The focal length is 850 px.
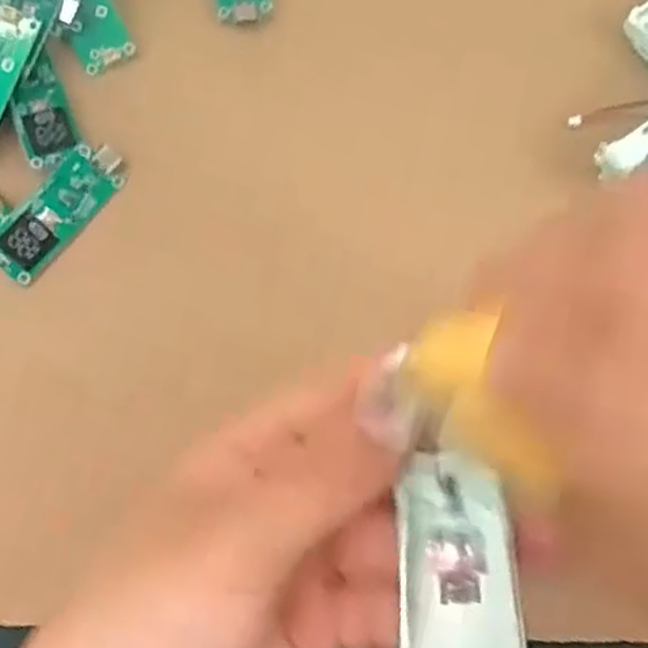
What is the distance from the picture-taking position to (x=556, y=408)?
127mm

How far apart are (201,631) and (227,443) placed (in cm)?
4.9

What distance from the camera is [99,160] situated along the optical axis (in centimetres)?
26.9

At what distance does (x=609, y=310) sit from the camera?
0.123 meters

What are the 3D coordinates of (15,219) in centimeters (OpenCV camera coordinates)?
(-9.9, -3.4, 26.5)

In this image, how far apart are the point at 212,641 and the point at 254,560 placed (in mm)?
19

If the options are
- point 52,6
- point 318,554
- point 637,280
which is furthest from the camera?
point 52,6

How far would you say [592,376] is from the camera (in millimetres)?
124

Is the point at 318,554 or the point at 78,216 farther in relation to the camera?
the point at 78,216

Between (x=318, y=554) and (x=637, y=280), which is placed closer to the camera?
(x=637, y=280)

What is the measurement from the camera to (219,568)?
0.187 metres

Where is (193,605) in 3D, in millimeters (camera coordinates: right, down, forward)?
(-28, 60, 185)

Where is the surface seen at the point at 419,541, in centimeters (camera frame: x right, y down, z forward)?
(2.1, 4.9, 19.8)

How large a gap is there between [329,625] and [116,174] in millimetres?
153

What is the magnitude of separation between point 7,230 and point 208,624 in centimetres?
14.5

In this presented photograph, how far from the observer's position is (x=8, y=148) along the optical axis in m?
0.272

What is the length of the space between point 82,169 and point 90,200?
0.011 m

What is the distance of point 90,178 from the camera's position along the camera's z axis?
0.271 m

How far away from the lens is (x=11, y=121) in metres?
0.270

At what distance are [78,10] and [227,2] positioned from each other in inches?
1.99

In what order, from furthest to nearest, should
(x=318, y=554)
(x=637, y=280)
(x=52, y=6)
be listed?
(x=52, y=6) → (x=318, y=554) → (x=637, y=280)

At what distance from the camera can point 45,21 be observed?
0.266 meters
